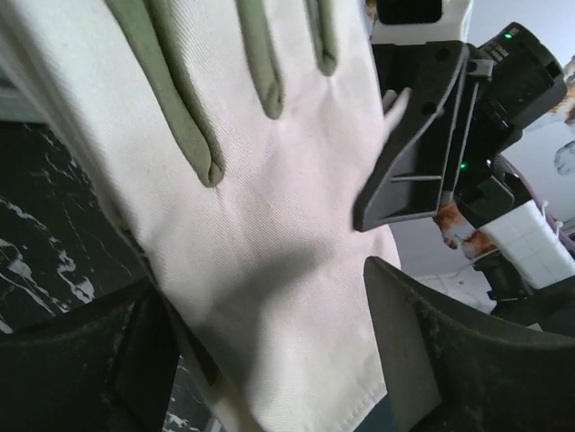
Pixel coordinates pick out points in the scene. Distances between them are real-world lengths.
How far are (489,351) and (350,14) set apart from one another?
0.127 meters

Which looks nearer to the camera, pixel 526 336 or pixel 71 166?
pixel 526 336

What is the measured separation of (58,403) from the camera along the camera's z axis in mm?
62

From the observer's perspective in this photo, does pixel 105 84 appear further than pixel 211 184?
No

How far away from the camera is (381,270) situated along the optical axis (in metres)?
0.127

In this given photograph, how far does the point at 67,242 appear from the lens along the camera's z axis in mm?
370

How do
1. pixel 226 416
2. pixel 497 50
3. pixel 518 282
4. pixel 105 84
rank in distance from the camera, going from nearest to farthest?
pixel 105 84 → pixel 226 416 → pixel 497 50 → pixel 518 282

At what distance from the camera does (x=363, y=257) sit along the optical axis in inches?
7.19

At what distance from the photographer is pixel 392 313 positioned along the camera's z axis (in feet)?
0.370

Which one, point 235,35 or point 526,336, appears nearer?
point 526,336

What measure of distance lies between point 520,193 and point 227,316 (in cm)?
32.2

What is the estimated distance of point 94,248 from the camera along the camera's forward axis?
392mm

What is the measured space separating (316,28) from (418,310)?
102mm

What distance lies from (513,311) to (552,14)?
460mm

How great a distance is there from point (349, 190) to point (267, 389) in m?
0.091

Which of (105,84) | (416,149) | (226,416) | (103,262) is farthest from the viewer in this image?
(103,262)

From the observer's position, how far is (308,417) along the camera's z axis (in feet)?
0.514

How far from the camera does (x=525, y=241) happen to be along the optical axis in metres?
0.382

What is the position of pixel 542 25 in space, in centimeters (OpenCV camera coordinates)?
(40.1, -29.8, 56.3)

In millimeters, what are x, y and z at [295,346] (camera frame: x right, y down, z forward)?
(3, 53, 144)

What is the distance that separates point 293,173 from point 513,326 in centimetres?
8.3

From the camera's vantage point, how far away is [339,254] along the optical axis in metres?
0.164

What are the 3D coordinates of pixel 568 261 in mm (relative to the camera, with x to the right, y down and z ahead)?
(322, 52, 409)
